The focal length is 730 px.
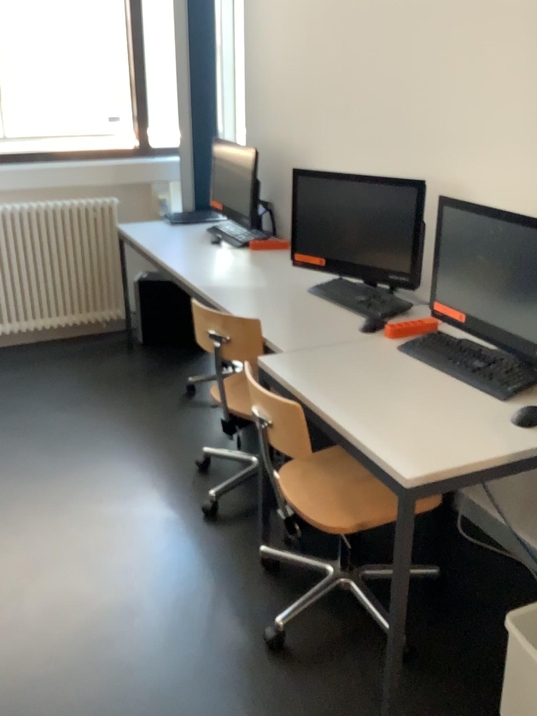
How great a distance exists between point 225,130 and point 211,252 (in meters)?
1.33

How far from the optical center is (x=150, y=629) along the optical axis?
217cm

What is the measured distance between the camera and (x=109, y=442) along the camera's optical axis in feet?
10.7

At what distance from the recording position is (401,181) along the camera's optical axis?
2.73m

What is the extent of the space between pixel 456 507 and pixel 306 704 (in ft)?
3.66

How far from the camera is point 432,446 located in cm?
174

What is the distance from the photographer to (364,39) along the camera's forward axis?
2.87 metres

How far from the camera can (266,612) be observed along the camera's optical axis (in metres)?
2.24

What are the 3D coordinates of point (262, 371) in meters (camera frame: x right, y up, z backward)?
(-0.02, -0.04, -2.18)

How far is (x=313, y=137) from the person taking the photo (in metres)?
3.38

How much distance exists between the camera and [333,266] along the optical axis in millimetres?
2901

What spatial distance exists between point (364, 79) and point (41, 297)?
7.80ft

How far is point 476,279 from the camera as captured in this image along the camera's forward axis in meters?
2.16

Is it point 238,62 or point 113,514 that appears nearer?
point 113,514

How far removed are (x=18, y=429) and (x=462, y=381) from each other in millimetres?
2159

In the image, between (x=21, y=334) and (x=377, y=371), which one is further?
(x=21, y=334)

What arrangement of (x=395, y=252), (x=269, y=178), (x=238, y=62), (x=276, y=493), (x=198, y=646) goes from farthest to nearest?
(x=238, y=62), (x=269, y=178), (x=395, y=252), (x=276, y=493), (x=198, y=646)

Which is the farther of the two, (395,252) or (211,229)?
(211,229)

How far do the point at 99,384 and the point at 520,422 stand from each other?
2510 millimetres

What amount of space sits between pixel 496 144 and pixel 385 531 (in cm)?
131

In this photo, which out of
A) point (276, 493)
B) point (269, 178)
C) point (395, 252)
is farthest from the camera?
point (269, 178)

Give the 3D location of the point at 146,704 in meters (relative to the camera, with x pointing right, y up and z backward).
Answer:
(-0.32, -0.91, -1.91)

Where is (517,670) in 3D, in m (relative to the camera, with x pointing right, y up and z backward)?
(0.60, -0.75, -1.75)
